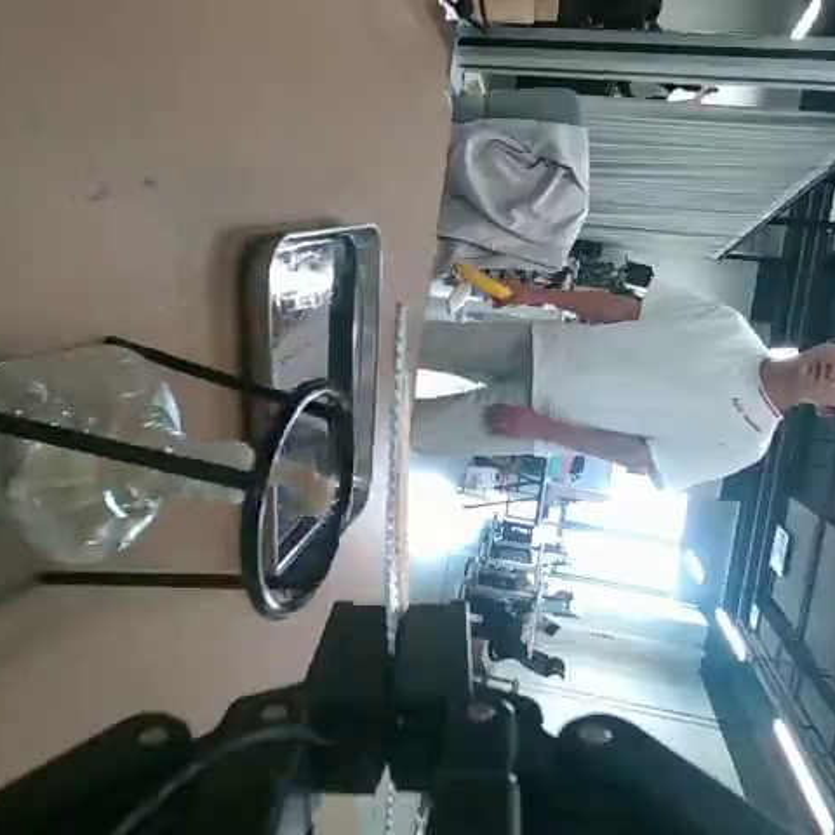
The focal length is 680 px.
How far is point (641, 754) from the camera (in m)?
0.093
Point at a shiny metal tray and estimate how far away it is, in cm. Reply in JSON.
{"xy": [310, 282], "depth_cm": 49.7}
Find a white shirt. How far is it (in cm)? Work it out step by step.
Pixel: (670, 378)
Endpoints: (567, 422), (765, 352)
Size in pixels = √((765 − 567)² + (422 − 352)²) = 210 px
Physical size ≈ 52.1 cm
Distance from the camera = focal length × physical size ÷ size in pixels = 680 × 52.1 ÷ 210 = 168.7 cm
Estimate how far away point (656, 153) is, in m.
4.566
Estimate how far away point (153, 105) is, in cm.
30.6
